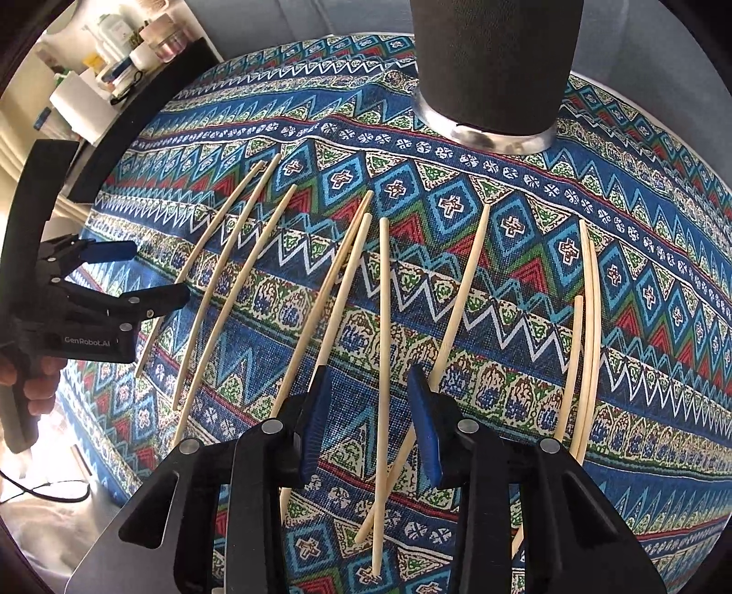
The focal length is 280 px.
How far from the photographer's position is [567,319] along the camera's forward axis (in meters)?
0.121

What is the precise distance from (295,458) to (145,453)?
190 mm

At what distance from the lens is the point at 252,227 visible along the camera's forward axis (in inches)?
6.73

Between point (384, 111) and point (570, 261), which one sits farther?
point (384, 111)

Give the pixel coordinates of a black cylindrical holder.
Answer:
(494,68)

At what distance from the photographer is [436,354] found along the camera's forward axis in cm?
13.0

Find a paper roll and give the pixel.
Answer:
(77,105)

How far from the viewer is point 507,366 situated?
0.400 feet

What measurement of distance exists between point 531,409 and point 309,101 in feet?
0.926

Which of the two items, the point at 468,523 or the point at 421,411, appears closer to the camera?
the point at 468,523

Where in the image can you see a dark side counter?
(151, 114)

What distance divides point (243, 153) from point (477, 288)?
0.685 feet

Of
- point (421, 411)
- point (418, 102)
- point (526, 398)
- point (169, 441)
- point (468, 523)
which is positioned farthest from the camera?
point (418, 102)

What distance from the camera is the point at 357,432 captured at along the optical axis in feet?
0.418

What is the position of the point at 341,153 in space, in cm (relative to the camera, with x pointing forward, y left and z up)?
(17.5, 1.7, 10.5)

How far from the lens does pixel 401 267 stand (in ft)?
0.475

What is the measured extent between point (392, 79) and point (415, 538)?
12.78 inches

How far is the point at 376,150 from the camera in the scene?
17.1cm

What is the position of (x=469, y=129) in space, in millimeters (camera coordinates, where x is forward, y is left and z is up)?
(153, -70, 117)

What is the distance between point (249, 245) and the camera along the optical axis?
16.8 cm
